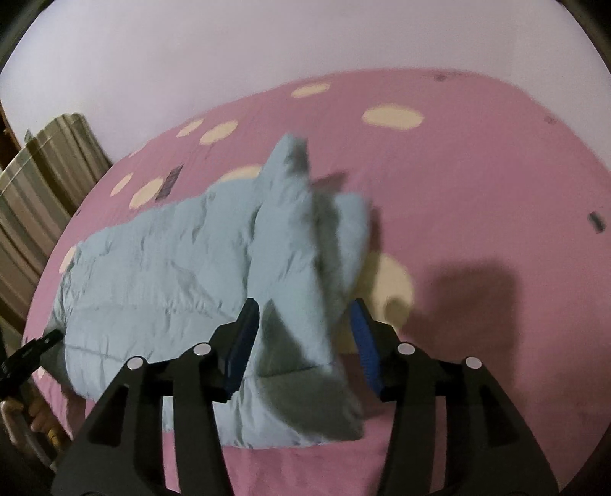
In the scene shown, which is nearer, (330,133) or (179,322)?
(179,322)

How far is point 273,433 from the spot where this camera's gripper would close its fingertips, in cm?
7.4

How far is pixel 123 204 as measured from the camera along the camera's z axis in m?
0.449

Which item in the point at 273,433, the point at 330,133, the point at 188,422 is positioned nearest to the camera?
the point at 188,422

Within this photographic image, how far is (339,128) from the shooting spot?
363 mm

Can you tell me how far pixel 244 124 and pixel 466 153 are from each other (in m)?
0.473

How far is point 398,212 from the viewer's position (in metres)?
0.226

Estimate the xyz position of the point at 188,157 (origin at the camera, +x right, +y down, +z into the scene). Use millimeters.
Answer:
(-276, -218, 468)

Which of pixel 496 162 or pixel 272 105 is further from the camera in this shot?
pixel 272 105

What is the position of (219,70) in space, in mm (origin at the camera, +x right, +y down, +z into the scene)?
(-303, -626, 593)

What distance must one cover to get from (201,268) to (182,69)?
2.766 feet

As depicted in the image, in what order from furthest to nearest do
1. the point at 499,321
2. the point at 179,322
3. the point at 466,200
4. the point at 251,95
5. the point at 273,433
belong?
the point at 251,95 → the point at 466,200 → the point at 179,322 → the point at 499,321 → the point at 273,433

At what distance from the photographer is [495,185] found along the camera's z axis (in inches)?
8.35

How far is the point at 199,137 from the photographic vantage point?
0.536m

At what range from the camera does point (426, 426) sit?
0.041 meters

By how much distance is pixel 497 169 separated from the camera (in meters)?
0.225

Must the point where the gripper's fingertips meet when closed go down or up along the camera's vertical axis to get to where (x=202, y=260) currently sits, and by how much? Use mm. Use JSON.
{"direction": "up", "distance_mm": 27}

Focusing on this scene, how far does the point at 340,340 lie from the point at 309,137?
33.1 cm

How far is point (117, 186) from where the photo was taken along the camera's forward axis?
1.839 ft

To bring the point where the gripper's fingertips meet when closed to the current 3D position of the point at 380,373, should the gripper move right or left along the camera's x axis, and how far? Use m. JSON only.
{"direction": "right", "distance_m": 0.024}

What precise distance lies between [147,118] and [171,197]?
0.714 m

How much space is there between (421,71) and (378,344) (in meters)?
0.811

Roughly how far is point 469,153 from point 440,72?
53.9 centimetres

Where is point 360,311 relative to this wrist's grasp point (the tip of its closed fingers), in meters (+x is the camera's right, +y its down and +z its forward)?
(0.023, -0.009, -0.029)

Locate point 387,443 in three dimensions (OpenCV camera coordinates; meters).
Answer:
(0.054, 0.129, 0.110)

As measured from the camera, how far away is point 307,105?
46.3cm
